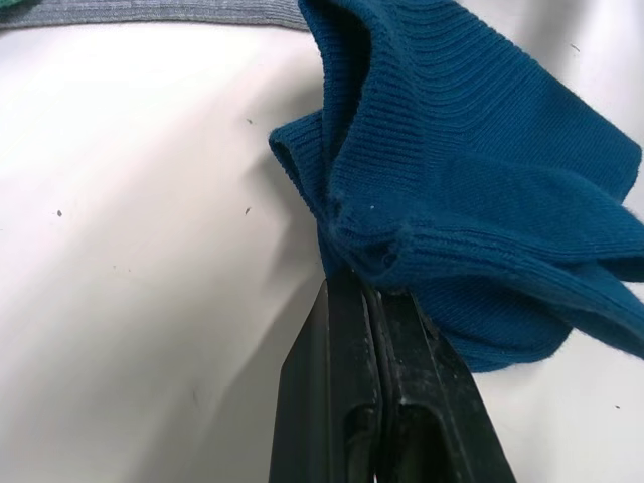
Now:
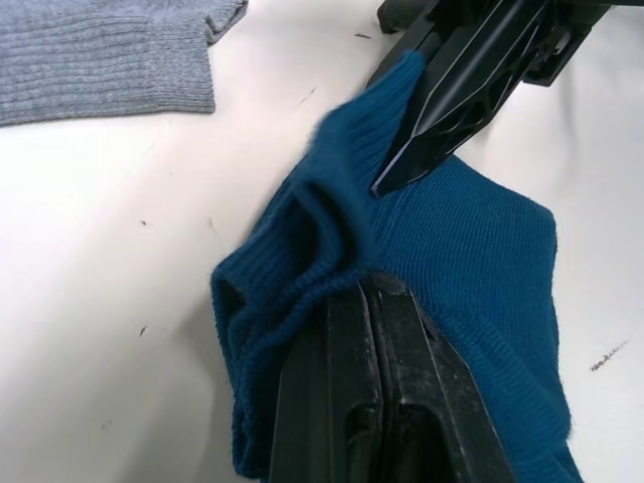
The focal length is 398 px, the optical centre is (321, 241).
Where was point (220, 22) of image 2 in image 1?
out of view
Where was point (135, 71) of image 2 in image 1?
out of view
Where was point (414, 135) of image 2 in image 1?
moved
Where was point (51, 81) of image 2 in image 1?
out of view
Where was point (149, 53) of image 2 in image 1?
out of view
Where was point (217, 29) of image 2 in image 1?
out of view
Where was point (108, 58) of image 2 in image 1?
out of view
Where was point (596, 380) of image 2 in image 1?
out of view
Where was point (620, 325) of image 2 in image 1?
out of view
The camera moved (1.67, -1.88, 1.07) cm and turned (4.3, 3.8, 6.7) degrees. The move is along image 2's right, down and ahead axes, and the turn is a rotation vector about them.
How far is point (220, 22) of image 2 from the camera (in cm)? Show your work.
In image 1: out of view, so can't triangulate
Estimated depth ≈ 15.2 cm
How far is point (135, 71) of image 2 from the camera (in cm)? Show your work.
In image 1: out of view, so can't triangulate
Estimated depth ≈ 12.6 cm
